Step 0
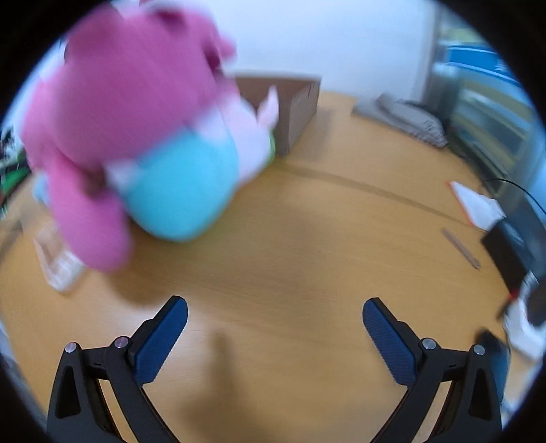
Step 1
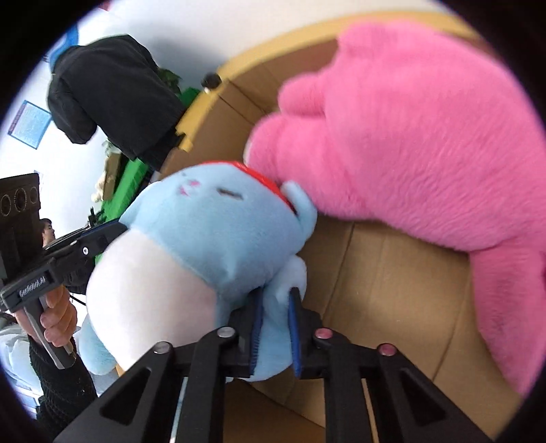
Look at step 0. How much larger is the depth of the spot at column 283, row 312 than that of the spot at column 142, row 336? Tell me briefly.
My estimate is 8.2 centimeters.

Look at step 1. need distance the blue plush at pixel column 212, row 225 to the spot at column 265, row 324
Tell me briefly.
~5.7 centimeters

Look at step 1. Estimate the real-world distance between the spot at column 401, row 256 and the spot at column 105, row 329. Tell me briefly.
Straight line: 17.6 centimeters.

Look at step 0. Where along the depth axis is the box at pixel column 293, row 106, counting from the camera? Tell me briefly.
Estimated at 25.6 centimeters.

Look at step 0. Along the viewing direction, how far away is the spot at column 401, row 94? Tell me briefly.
It's about 65.8 centimeters away.

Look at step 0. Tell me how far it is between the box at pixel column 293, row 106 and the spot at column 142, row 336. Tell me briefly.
approx 30.5 centimeters

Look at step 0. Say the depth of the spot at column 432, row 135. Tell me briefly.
Somewhere near 43.6 centimeters.

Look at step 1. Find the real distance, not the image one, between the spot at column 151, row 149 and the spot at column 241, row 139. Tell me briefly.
approx 59.9 centimeters

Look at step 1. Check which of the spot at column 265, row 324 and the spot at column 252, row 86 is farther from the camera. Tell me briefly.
The spot at column 252, row 86, it's more distant.

